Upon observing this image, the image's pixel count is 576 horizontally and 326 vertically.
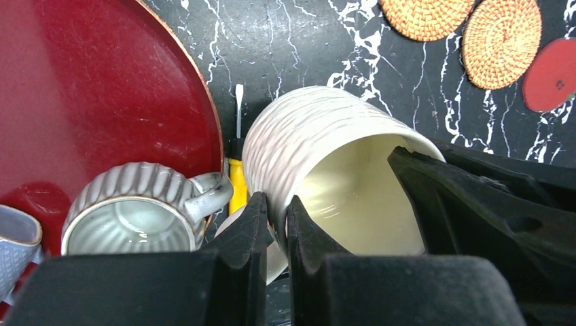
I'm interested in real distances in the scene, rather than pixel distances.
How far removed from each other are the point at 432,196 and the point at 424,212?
13mm

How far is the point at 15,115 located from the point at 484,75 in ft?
1.462

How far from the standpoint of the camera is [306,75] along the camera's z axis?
0.279 m

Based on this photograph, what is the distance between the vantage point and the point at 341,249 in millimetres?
81

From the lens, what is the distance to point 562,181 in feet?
0.337

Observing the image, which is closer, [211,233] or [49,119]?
[49,119]

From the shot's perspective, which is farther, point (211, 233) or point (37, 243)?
point (211, 233)

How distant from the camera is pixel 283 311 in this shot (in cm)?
35.6

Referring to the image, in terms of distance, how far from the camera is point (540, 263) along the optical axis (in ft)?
0.298

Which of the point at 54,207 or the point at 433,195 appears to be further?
the point at 54,207

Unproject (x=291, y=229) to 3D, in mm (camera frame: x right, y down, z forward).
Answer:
(3, 21, 99)

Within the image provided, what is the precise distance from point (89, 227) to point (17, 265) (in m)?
0.073

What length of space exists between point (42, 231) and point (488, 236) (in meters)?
0.332

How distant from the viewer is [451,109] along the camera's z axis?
326 millimetres

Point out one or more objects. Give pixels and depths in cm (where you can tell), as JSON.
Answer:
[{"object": "red tray", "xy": [89, 82], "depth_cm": 23.6}, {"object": "ribbed grey mug", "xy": [135, 204]}, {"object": "cream mug", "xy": [319, 128], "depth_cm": 13.3}]

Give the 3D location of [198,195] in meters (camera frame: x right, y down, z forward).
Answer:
(-0.066, 0.023, 0.232)

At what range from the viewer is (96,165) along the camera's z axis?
0.837 feet

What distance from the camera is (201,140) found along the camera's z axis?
0.269m
